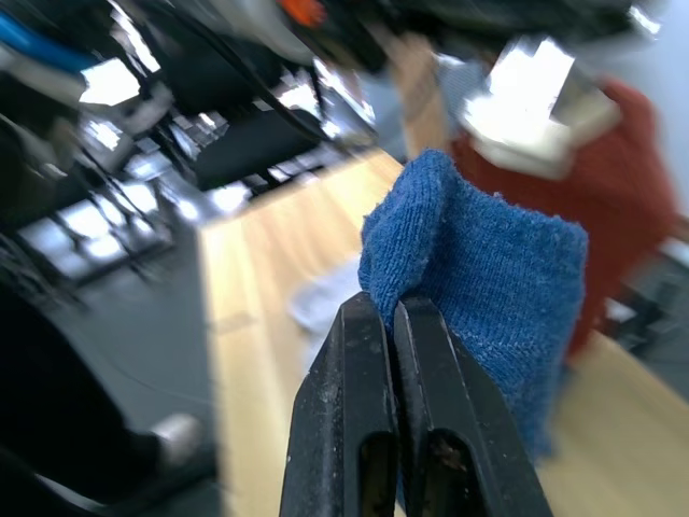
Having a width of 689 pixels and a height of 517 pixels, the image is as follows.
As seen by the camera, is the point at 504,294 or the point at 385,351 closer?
the point at 385,351

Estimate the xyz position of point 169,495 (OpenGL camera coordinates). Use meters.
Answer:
(-0.386, -0.526, -0.911)

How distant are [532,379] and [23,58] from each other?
270mm

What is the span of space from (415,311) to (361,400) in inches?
0.95

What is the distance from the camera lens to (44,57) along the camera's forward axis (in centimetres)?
21.2

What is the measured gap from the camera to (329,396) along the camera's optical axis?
6.4 cm

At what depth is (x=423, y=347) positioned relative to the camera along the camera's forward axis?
0.071 metres

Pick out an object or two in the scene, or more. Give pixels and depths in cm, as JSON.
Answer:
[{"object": "blue sock", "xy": [489, 284], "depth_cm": 10.7}]

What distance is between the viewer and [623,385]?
0.897ft

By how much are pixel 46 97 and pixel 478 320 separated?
0.250 m

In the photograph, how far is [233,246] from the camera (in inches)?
21.73

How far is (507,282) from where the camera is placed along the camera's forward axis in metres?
0.106

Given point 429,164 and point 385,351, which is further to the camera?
point 429,164

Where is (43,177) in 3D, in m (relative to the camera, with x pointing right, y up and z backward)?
(-0.175, 0.046, -0.241)

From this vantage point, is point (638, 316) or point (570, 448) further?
point (638, 316)

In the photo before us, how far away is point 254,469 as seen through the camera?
0.996 ft

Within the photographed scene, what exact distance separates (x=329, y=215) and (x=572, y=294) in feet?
1.443

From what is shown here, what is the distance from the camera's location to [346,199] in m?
0.557
